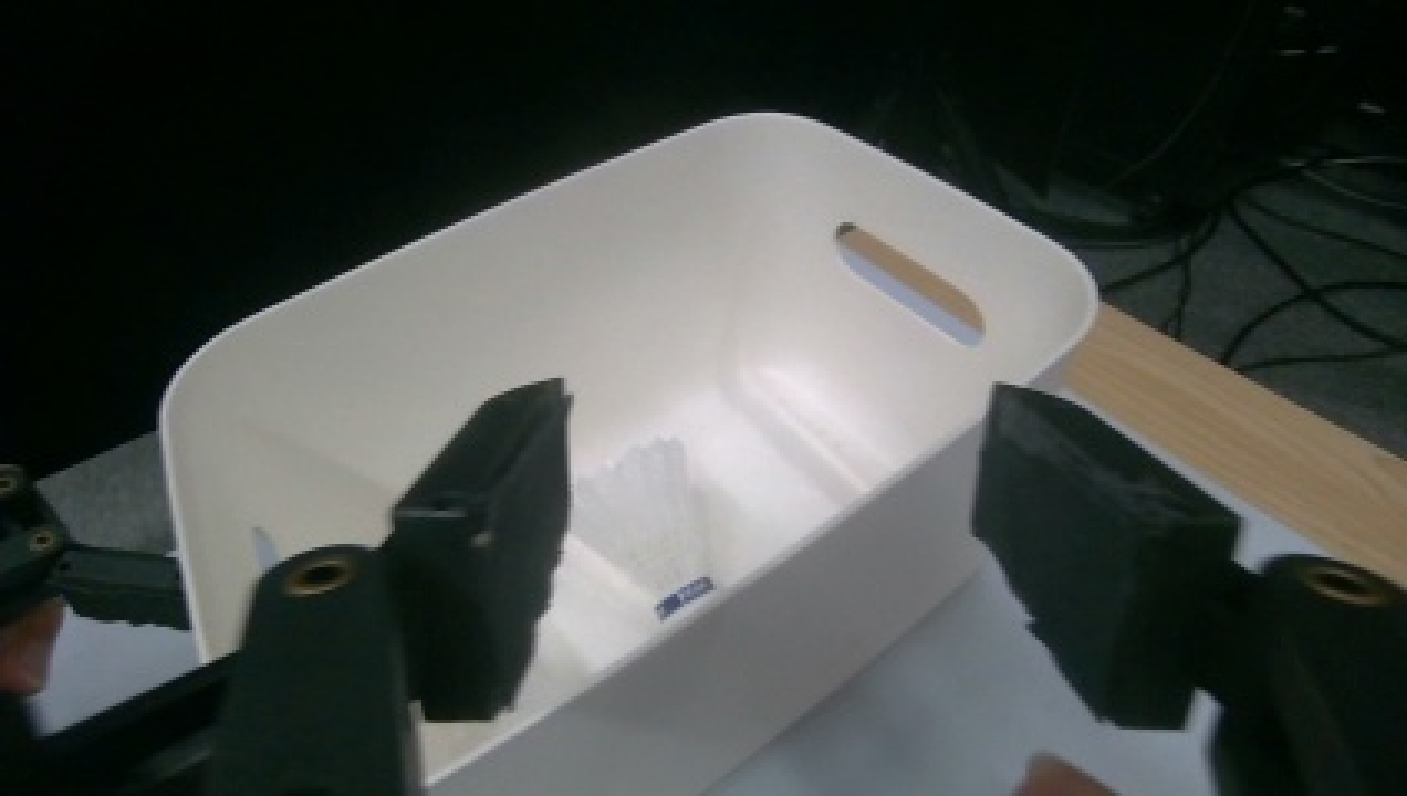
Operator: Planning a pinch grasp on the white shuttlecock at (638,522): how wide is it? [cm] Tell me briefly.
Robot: Width-wise, the white shuttlecock at (638,522) comes in at 5.4 centimeters.
